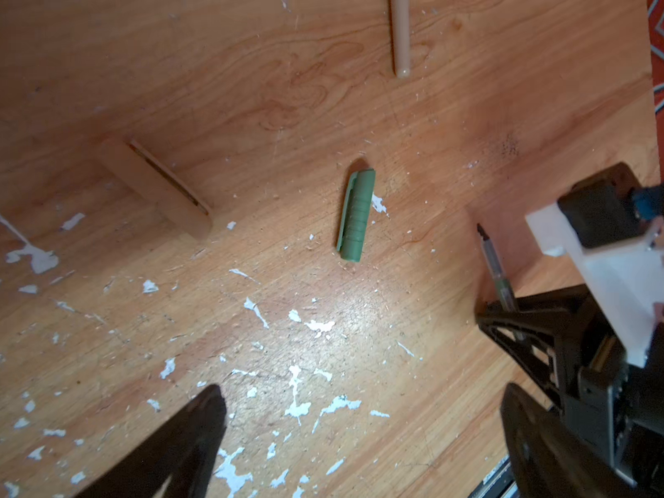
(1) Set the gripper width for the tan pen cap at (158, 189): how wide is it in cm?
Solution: 1.8
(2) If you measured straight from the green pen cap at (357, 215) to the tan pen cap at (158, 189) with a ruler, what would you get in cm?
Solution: 10.9
